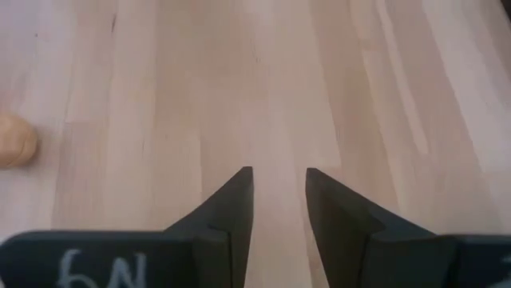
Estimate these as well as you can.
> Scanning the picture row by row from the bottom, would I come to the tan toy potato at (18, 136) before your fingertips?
No.
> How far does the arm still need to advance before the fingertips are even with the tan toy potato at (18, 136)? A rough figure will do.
About 13 cm along the axis.
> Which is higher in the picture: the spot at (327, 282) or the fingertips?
In the picture, the fingertips appear higher than the spot at (327, 282).
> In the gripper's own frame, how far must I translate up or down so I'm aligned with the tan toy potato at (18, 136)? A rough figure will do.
You'd move 2 cm down.
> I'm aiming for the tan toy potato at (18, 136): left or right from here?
Left, no doubt.
